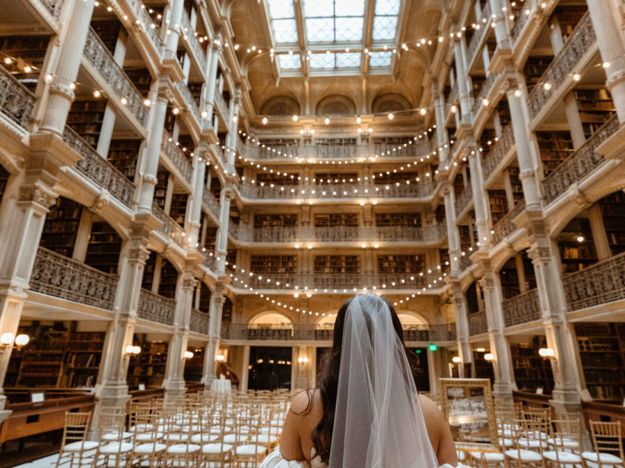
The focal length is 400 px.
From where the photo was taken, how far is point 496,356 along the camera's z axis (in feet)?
36.2

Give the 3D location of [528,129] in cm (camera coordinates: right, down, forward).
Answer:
(528, -257, 951)

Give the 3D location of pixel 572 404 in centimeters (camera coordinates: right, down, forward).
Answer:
(495, 325, 735)

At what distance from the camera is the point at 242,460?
5.18 metres

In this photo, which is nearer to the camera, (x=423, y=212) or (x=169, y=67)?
(x=169, y=67)

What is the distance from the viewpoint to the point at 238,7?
1661 centimetres

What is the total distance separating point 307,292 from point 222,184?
5867 millimetres

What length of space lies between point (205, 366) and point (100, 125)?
8.89 metres

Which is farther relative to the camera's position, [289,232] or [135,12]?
[289,232]

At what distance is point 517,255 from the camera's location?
10832 mm

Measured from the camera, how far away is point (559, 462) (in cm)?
459

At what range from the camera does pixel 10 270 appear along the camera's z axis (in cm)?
582

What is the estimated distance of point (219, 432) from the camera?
20.2ft

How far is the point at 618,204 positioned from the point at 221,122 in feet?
45.7

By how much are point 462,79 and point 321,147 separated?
7921mm

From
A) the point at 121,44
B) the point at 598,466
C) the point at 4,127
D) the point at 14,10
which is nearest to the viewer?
the point at 598,466

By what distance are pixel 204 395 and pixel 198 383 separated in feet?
9.42

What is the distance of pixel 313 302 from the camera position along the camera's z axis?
18.6 metres

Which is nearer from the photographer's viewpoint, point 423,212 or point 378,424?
point 378,424

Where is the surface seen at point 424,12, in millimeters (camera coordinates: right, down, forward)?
(4729, -9351, 16581)

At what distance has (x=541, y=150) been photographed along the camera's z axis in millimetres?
9583

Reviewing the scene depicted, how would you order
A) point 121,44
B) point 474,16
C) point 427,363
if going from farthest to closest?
point 427,363, point 474,16, point 121,44

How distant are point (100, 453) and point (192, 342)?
31.1 ft
